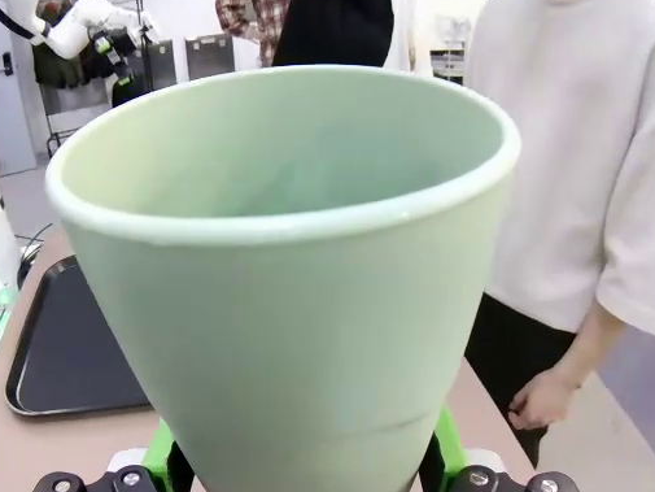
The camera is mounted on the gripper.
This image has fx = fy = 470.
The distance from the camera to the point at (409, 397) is 7.5 cm.
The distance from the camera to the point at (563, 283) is 60.0 cm.
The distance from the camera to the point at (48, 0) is 324.9 cm.
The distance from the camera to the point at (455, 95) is 9.0 cm.
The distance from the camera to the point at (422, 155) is 10.2 cm.
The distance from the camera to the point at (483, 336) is 78.2 cm.
